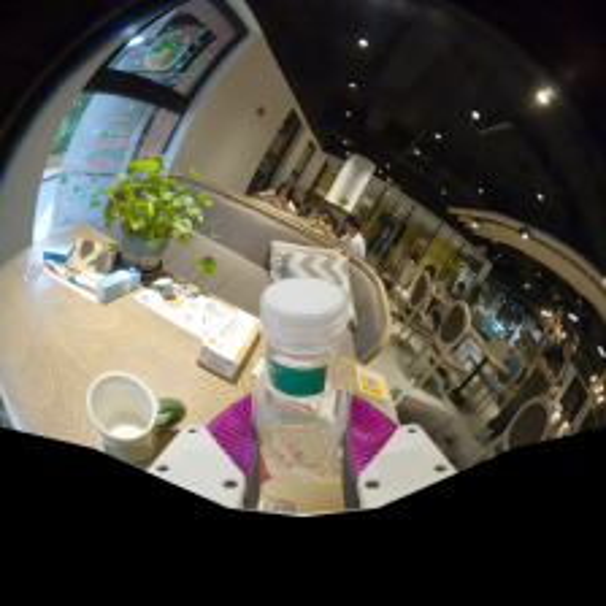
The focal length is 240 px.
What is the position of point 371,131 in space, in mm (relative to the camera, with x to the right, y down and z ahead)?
(1304, -3255, 3474)

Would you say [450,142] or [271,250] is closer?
[271,250]

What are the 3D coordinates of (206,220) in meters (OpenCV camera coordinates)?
(-0.644, -0.546, 1.423)

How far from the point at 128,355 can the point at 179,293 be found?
24.6 centimetres

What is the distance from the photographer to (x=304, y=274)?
125.6 centimetres

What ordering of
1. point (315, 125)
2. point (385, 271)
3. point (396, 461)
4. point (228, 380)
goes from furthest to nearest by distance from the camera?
point (385, 271) > point (315, 125) > point (228, 380) > point (396, 461)

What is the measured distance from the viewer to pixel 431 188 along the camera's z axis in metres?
4.707

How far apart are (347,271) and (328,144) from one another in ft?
17.092

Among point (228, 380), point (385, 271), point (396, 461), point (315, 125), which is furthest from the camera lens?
point (385, 271)

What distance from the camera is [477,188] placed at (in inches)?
117.67

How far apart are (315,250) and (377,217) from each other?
203.15 inches

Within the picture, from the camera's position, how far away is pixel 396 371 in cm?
229.6

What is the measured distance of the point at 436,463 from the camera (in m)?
0.064

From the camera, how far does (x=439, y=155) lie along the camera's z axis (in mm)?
2903

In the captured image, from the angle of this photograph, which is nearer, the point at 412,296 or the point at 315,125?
the point at 412,296

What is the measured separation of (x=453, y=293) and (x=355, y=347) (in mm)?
3873

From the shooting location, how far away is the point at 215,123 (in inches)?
60.89

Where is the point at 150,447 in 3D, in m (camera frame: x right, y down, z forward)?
(-0.184, 0.175, 0.193)

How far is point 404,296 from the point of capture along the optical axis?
3446 mm

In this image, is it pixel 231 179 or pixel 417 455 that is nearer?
pixel 417 455

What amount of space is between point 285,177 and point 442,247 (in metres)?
4.566

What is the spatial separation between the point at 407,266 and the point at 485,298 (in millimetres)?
3977

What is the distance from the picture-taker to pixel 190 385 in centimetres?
35.0
